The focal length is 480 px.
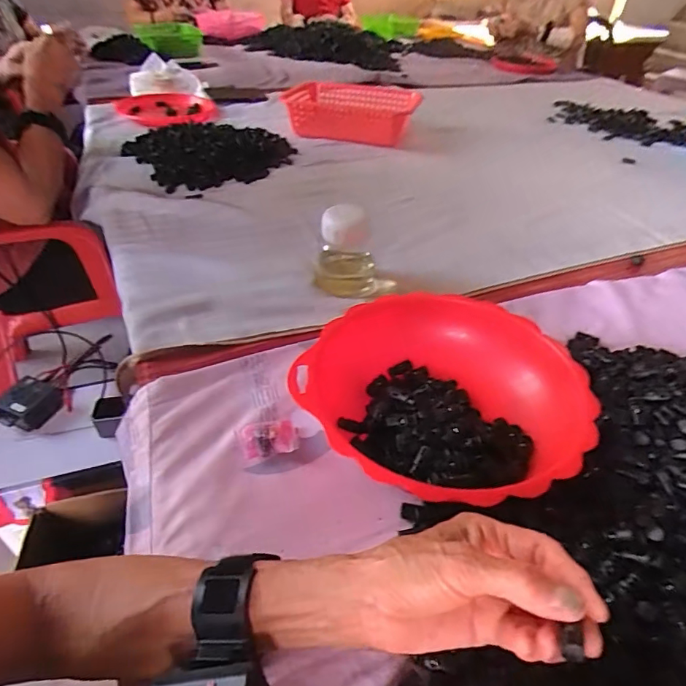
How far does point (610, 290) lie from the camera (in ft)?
2.101

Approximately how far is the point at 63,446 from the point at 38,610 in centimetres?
60.8

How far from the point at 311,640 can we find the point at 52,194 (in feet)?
2.744

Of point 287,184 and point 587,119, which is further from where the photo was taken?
point 587,119

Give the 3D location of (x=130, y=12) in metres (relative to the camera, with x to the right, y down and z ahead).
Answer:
(-0.879, -1.367, 1.990)

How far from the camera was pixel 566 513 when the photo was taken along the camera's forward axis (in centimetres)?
37.1

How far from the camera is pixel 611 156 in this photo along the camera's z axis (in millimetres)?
1146

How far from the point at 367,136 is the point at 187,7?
149.1cm

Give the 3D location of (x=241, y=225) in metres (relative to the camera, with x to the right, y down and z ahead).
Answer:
(-0.160, -0.186, 0.759)

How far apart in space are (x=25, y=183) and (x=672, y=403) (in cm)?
86.7

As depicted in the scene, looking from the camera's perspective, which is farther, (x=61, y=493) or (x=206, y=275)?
(x=61, y=493)

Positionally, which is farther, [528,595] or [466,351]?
[466,351]

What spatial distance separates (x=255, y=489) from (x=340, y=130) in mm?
929

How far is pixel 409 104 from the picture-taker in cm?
106.2

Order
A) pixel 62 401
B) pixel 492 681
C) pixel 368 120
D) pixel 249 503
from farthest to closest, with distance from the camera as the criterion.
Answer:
pixel 368 120
pixel 62 401
pixel 249 503
pixel 492 681

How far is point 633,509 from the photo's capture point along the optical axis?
368 millimetres

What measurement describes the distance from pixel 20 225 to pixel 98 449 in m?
0.383

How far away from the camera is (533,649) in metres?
0.239

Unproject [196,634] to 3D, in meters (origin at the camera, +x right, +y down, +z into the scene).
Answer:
(-0.089, 0.177, 0.293)

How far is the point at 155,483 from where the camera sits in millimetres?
420

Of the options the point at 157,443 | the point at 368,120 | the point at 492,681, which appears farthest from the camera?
the point at 368,120

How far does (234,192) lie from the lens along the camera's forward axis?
0.845 meters

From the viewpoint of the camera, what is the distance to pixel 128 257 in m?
0.680
